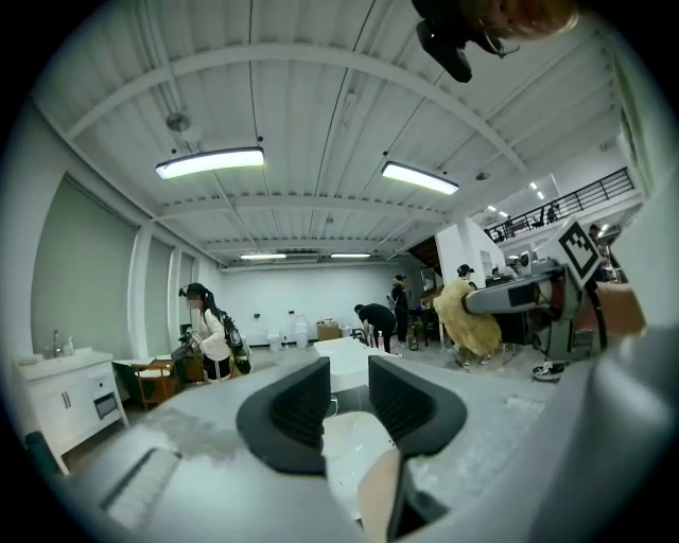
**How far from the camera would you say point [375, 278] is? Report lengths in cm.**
522.9

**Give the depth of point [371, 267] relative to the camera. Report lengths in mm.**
5272

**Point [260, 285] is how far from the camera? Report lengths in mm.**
4565

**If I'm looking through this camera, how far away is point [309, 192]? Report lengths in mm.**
2234

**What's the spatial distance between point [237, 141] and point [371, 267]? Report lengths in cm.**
472.2

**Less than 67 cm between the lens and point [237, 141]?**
Nope

